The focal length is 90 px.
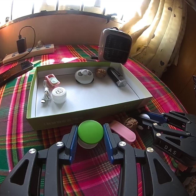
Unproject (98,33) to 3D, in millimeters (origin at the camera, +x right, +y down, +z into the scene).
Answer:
(11, -404, 478)

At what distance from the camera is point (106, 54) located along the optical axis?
29.4cm

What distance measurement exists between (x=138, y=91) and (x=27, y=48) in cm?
58.2

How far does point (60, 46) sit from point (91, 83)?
1.147 ft

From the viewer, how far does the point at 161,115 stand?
5.76 inches

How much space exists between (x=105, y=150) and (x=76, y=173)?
56mm

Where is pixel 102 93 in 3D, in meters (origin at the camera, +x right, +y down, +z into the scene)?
(0.010, -0.010, 0.206)

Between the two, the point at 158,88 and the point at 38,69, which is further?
the point at 158,88

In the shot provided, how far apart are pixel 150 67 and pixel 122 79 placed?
77.0 cm

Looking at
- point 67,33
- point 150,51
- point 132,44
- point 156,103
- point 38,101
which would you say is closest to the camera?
point 38,101

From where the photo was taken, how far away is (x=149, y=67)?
0.796 metres

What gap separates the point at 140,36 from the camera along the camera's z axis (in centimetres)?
54.0

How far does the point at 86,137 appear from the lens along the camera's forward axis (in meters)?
0.101

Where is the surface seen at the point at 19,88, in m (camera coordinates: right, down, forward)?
(-0.188, -0.026, 0.165)

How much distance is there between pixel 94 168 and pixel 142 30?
66.5 cm

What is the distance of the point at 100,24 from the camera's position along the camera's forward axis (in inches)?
17.11

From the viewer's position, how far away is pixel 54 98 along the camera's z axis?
15.1 centimetres

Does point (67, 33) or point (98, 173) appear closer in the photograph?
point (98, 173)

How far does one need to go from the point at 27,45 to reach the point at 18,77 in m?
0.330

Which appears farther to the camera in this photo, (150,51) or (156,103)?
(150,51)

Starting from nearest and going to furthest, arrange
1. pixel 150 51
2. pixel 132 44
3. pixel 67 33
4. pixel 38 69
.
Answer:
pixel 38 69 < pixel 67 33 < pixel 132 44 < pixel 150 51

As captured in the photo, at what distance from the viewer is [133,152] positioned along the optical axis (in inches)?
2.48

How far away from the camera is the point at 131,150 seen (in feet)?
0.215
